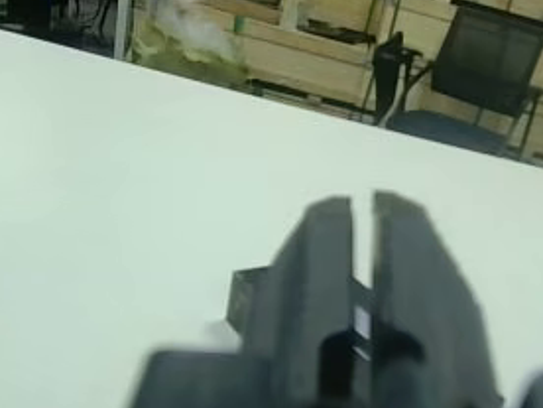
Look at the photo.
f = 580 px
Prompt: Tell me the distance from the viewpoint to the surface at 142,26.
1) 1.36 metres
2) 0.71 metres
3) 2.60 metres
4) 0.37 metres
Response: 3

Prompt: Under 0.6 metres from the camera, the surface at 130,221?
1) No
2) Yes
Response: 2

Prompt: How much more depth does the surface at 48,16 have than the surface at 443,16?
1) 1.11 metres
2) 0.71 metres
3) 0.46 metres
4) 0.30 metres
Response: 1

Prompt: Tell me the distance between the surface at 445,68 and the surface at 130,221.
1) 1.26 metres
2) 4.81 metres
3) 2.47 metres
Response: 3

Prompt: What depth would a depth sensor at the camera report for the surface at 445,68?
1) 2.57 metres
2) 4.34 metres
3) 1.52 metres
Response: 1

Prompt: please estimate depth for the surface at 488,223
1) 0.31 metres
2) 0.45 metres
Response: 2

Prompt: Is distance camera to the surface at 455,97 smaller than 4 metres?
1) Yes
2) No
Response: 1

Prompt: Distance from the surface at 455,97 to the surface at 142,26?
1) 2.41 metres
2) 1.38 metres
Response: 2

